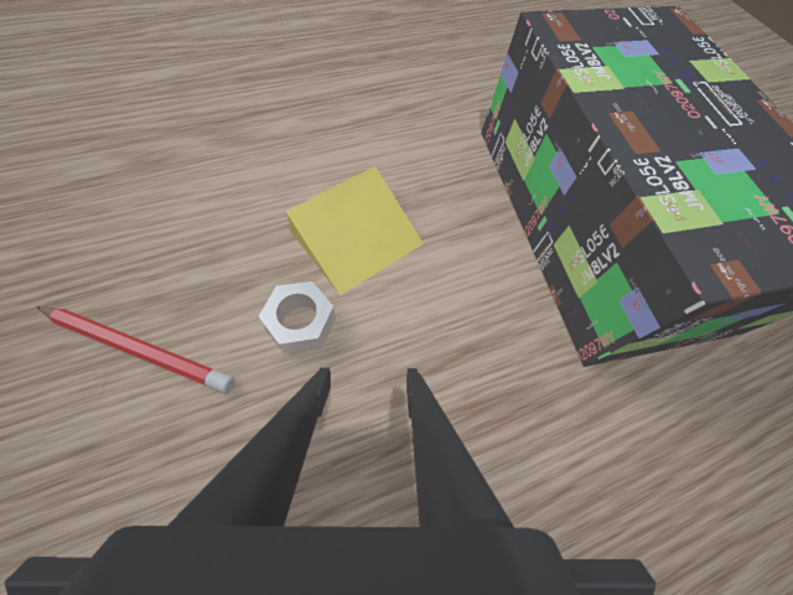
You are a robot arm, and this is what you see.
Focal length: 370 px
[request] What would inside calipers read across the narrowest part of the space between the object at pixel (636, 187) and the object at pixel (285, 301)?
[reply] roughly 15.4 cm
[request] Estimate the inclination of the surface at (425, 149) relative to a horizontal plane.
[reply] roughly 0°
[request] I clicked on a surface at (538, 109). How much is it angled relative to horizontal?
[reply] roughly 90°
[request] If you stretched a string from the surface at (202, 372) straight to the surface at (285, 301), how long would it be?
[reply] roughly 6.2 cm
